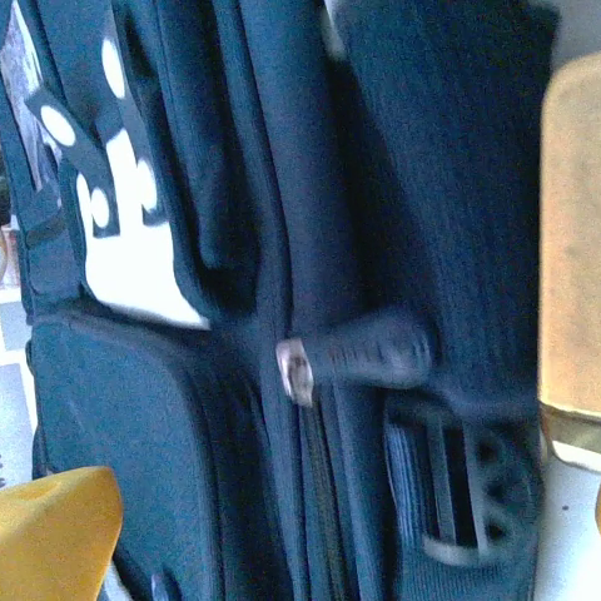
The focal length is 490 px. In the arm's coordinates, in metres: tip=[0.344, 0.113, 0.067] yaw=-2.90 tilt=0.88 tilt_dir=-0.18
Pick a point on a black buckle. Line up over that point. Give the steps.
Black buckle: at (495, 512)
Going straight down, the gripper lands at: (415, 466)
Gap right in the picture ≈ 0.013 m
Gap up in the picture ≈ -0.008 m
Picture right, in the arm's axes = (cos(yaw), sin(yaw)) = (cos(-2.90), sin(-2.90)) = (-0.971, -0.239)
Picture up, in the arm's axes = (-sin(yaw), cos(yaw)) = (0.239, -0.971)
Move = gap right × picture right + gap up × picture up = 0.013 × (-0.971, -0.239) + (-0.008) × (0.239, -0.971) = (-0.015, 0.005) m
New position = tip + move = (0.344, 0.113) + (-0.015, 0.005) = (0.329, 0.118) m
Distance to move = √((-0.015)² + 0.005²) = 0.016 m
Lined up before the move (within 0.02 m)? 0.016 < 0.02, so yes
